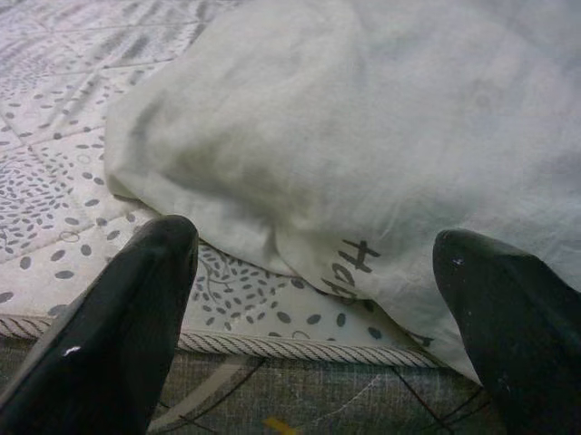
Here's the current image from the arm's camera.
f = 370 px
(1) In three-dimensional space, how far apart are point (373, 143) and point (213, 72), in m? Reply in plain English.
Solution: Point (373, 143) and point (213, 72) sit about 0.099 metres from each other.
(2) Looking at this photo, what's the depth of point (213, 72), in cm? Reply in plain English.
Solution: The depth of point (213, 72) is 19.7 centimetres.
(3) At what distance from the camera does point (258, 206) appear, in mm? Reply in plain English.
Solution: Looking through the camera, point (258, 206) is about 206 millimetres away.
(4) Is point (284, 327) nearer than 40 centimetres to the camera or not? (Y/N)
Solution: Y
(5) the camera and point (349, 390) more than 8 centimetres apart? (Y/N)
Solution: Y
